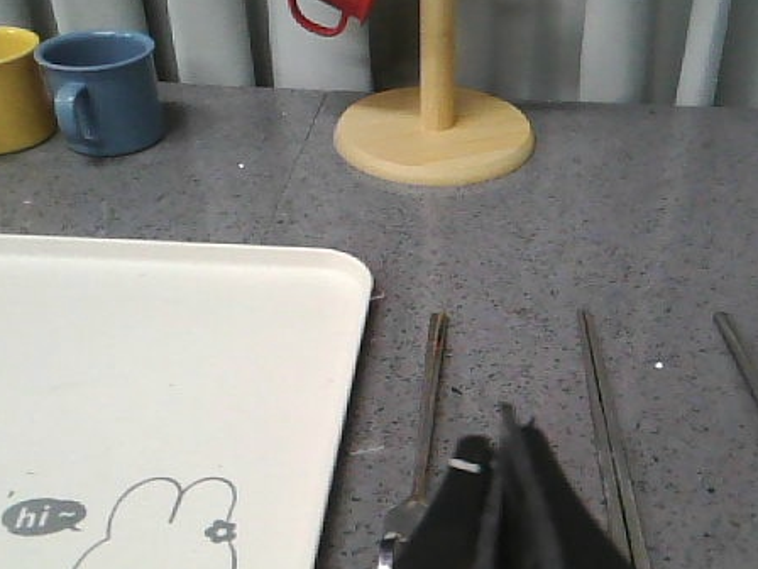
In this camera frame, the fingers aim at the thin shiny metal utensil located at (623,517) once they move down.
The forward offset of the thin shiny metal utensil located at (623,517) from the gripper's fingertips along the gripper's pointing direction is 7.5 inches.
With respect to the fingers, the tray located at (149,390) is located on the left.
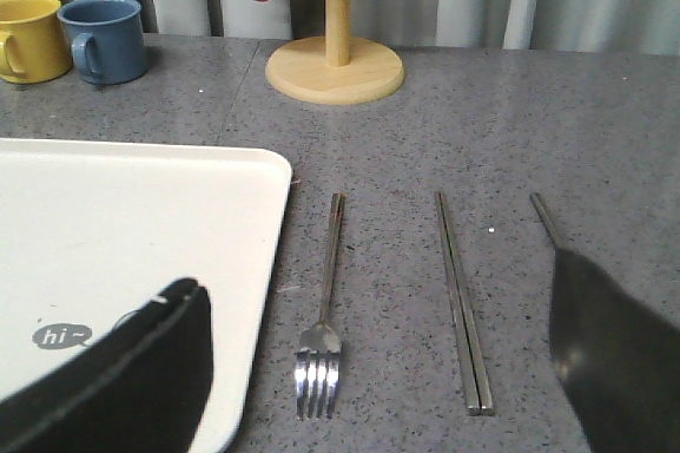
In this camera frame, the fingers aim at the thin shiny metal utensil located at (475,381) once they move down.
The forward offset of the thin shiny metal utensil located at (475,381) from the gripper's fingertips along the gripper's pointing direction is 6.3 inches.
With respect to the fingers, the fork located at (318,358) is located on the left.
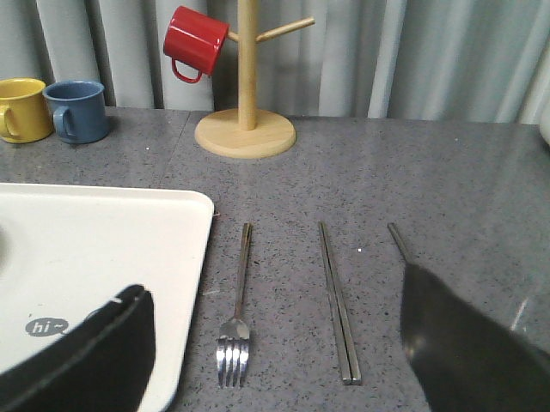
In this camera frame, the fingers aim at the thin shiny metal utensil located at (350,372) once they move down.
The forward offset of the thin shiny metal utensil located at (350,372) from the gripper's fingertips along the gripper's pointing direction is 5.9 inches.
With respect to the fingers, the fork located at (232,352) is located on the left.
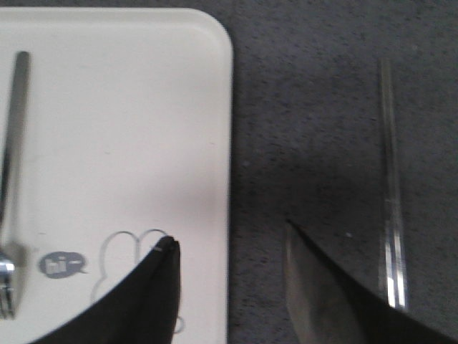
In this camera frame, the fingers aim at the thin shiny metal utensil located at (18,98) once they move up.
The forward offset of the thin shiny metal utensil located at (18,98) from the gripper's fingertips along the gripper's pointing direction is 6.0 inches.
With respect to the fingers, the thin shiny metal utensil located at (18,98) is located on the left.
